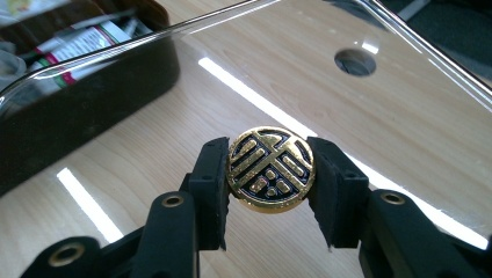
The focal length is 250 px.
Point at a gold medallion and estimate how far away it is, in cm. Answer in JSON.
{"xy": [270, 170], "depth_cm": 9.0}
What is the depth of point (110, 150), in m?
0.229
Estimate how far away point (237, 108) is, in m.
0.259
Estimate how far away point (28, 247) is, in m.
0.185
